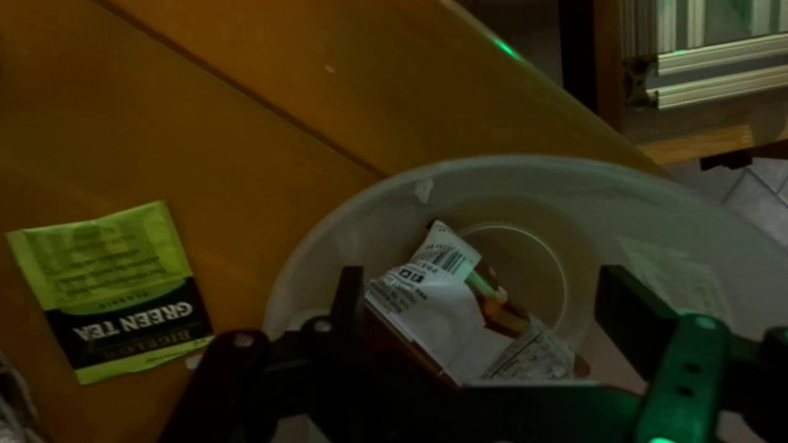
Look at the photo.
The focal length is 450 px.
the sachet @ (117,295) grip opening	6.8 centimeters
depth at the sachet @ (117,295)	20.8 centimeters
